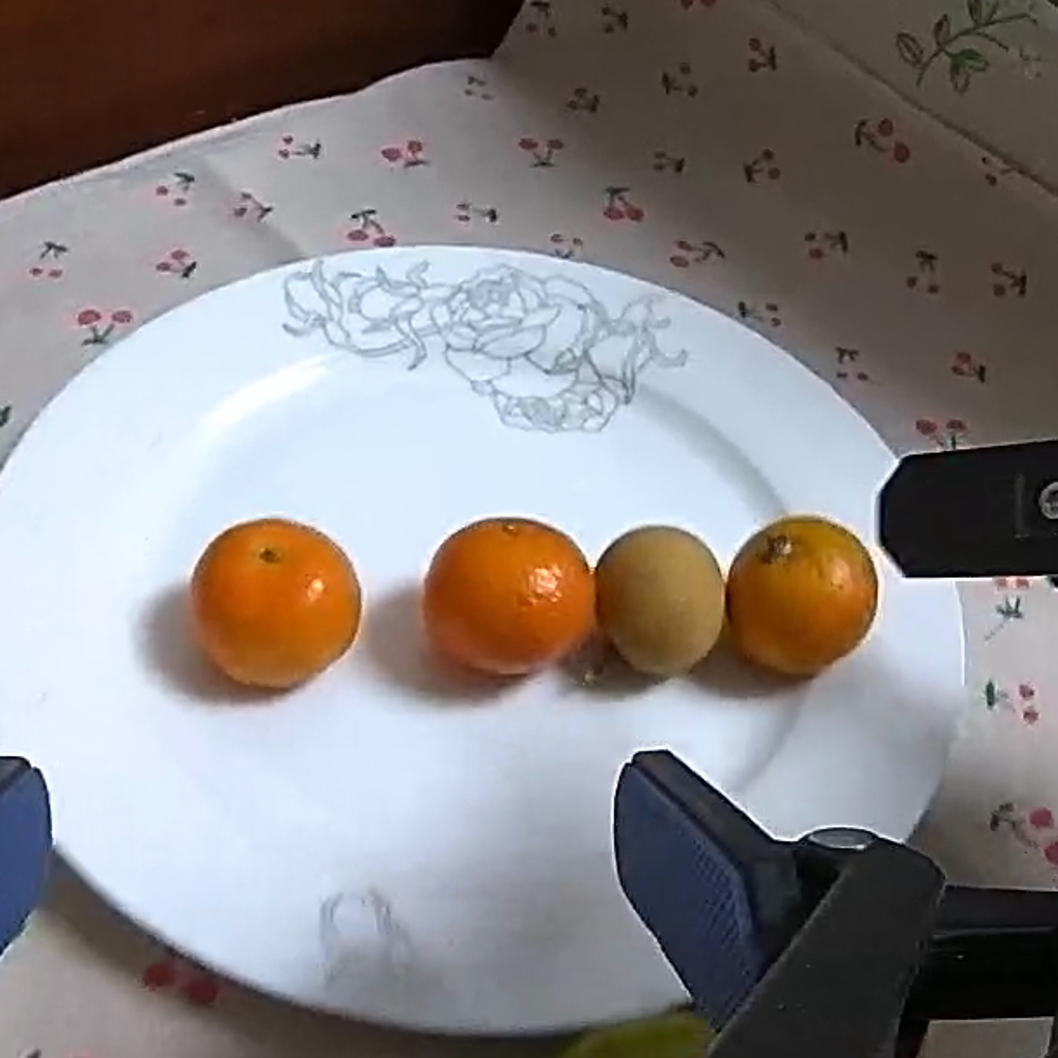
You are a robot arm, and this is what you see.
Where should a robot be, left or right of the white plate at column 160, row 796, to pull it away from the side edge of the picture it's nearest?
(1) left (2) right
(2)

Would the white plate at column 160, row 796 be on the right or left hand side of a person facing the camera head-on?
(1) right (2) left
(1)

